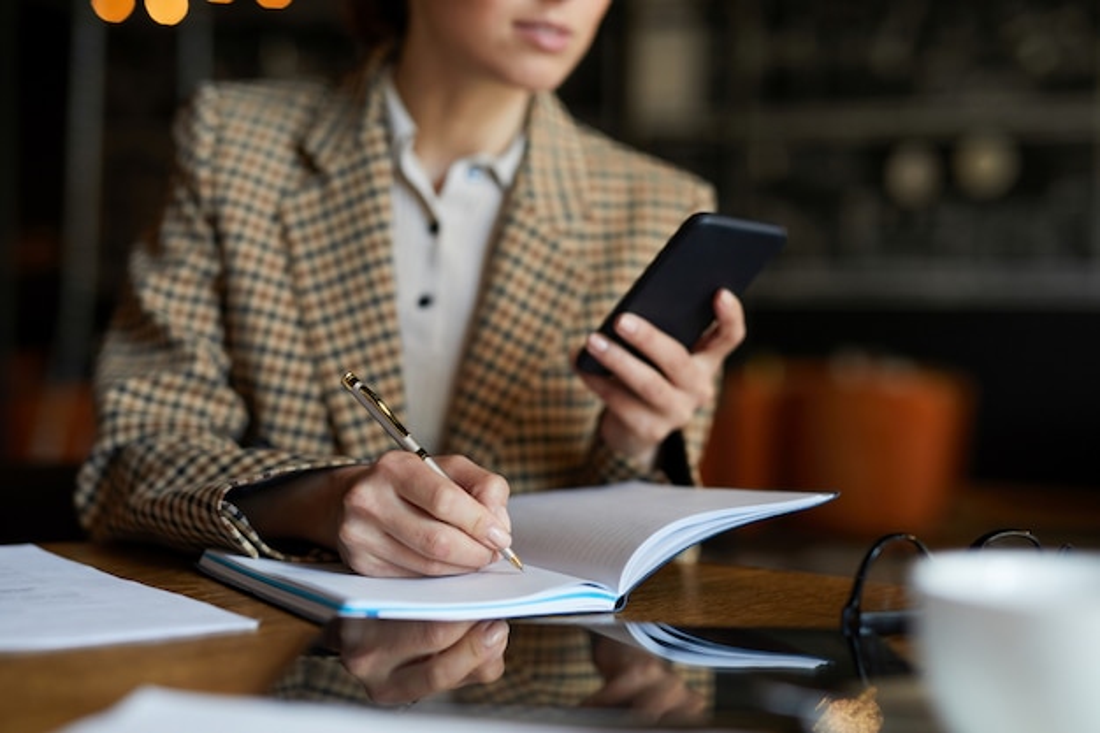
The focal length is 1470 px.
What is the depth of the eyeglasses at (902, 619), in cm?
84.9
